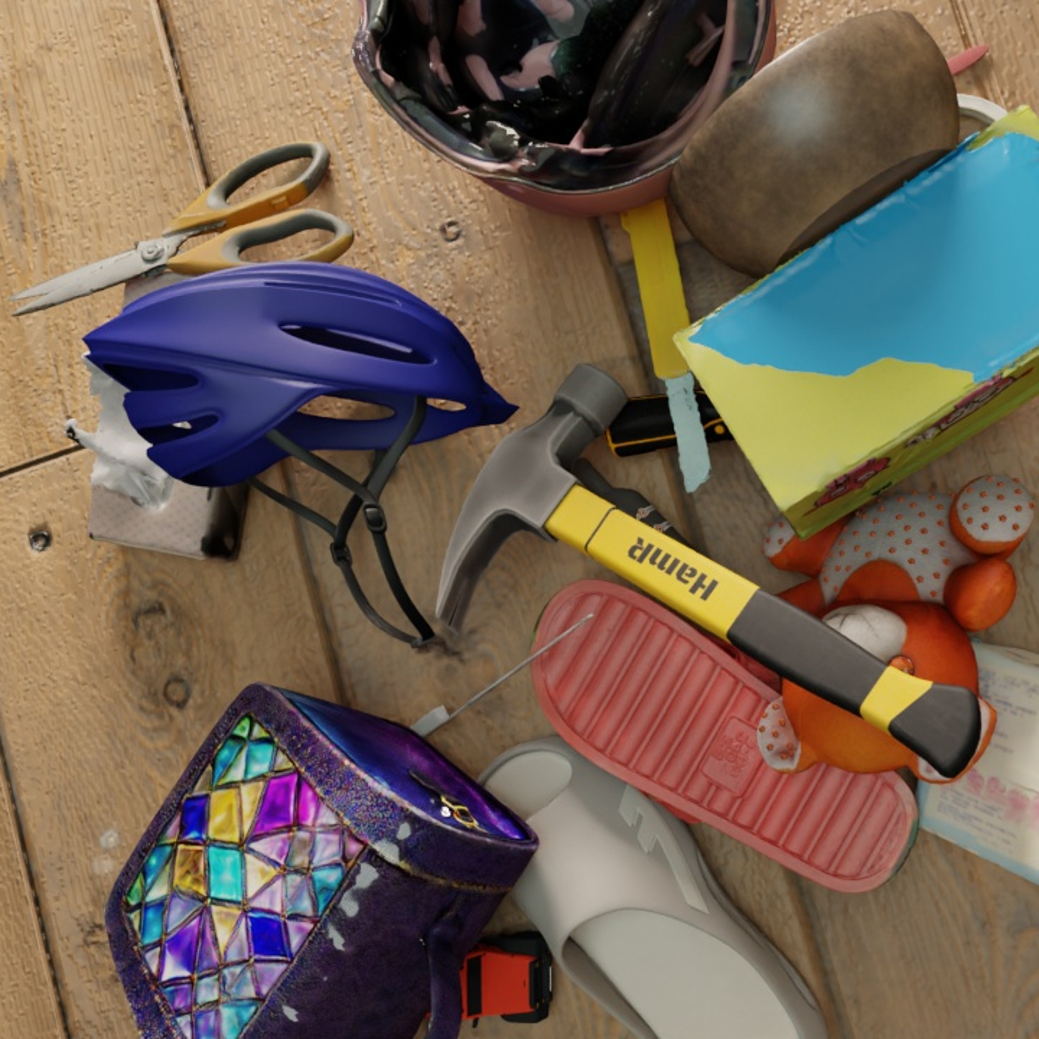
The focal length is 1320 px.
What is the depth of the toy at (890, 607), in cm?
70.8
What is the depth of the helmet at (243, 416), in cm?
76.5
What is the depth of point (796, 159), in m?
0.677
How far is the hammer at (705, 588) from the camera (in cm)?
68.1
